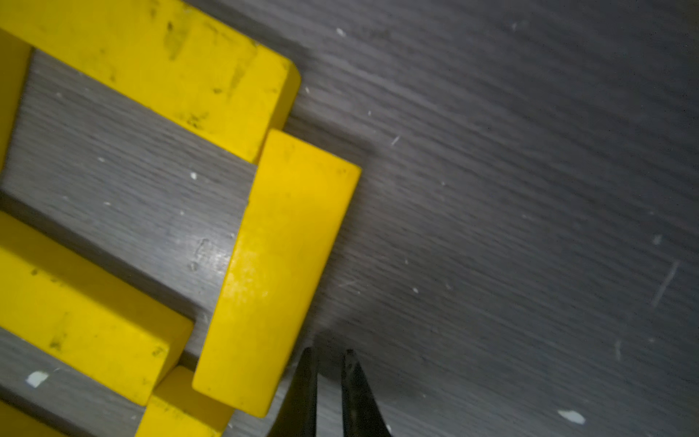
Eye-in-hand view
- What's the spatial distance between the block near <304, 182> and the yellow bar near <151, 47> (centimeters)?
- The direct distance between the block near <304, 182> and the yellow bar near <151, 47> works out to 5.6 cm.
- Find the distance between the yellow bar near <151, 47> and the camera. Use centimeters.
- Looking through the camera, the yellow bar near <151, 47> is about 7.0 cm away.
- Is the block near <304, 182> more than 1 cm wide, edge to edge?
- yes
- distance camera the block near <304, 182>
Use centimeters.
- From the viewpoint of this photo, the block near <304, 182> is 7.4 cm away.
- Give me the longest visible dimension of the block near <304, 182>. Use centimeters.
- The longest side of the block near <304, 182> is approximately 9.1 cm.
